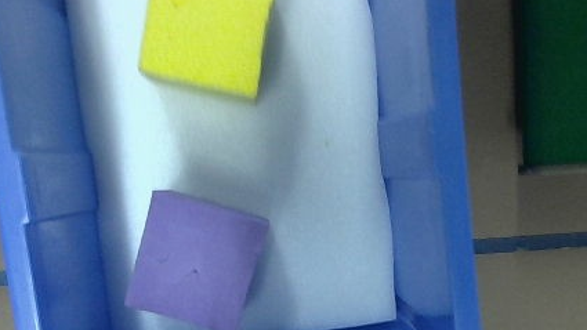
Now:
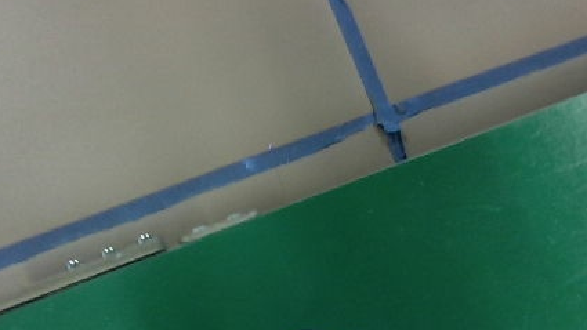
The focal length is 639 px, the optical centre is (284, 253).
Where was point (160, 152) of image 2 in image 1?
out of view
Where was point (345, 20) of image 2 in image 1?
out of view
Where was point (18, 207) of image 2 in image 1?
out of view
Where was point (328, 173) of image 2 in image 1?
out of view
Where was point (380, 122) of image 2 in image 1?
out of view
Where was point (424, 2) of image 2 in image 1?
out of view
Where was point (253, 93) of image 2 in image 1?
out of view
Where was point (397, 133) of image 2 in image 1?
out of view
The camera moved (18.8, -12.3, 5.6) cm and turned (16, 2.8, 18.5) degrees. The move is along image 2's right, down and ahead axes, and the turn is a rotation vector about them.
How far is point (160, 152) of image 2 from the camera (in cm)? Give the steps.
Same point in image 1: out of view, so can't triangulate
Depth by eye ≈ 34.2 cm
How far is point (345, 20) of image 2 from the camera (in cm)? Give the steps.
Same point in image 1: out of view, so can't triangulate
Depth by eye ≈ 36.0 cm
